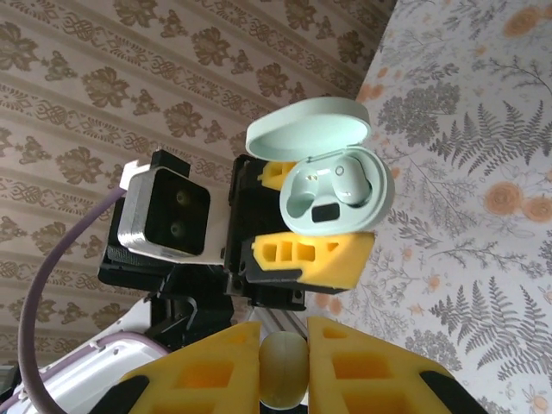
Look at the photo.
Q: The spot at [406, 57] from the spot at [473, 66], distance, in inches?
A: Going straight from the spot at [406, 57] to the spot at [473, 66] covers 5.7 in.
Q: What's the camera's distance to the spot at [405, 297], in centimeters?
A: The z-distance from the camera to the spot at [405, 297] is 46.3 cm.
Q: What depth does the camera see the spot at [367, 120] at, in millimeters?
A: The camera is separated from the spot at [367, 120] by 135 mm.
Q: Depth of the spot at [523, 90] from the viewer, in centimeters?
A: The z-distance from the camera to the spot at [523, 90] is 40.6 cm.
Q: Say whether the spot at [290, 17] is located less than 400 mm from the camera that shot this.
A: no
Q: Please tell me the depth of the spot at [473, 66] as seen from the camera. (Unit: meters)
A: In camera coordinates, the spot at [473, 66] has a depth of 0.474 m.
